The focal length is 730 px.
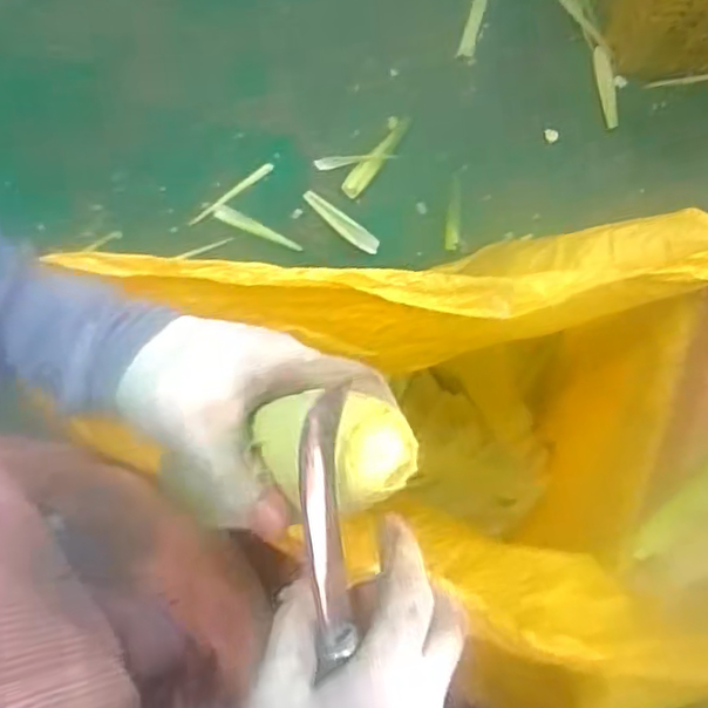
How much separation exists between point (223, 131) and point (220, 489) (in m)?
1.21

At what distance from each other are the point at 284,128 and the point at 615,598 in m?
1.13

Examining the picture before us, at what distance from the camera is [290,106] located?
4.647 feet

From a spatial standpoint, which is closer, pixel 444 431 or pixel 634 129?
pixel 444 431

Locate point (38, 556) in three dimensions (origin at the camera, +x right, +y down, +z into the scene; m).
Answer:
(-0.114, 0.072, 0.292)

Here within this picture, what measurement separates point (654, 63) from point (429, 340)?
3.464 feet

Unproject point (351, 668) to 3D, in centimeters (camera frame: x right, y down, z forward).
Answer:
(0.0, 12.1, 30.4)

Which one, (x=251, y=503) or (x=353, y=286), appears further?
(x=353, y=286)

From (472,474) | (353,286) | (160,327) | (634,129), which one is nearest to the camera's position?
(160,327)

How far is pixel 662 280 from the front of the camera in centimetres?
52.2

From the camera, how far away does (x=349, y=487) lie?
0.29 m

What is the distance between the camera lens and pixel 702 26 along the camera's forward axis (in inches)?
47.36

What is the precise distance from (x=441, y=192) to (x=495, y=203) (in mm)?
105

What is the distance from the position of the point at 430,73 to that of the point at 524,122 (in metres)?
0.21

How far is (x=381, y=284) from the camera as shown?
542 mm

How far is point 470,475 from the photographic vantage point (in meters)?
0.93

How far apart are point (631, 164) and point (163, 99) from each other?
92.3 centimetres

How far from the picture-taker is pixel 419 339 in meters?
0.60

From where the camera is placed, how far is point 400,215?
4.470 ft

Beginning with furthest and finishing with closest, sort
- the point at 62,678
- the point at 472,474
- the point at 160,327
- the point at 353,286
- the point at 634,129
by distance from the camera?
1. the point at 634,129
2. the point at 472,474
3. the point at 353,286
4. the point at 160,327
5. the point at 62,678

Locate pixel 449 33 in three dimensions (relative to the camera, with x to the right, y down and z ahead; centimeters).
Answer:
(19.2, -64.8, 140.0)

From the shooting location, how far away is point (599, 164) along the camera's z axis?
4.413 feet
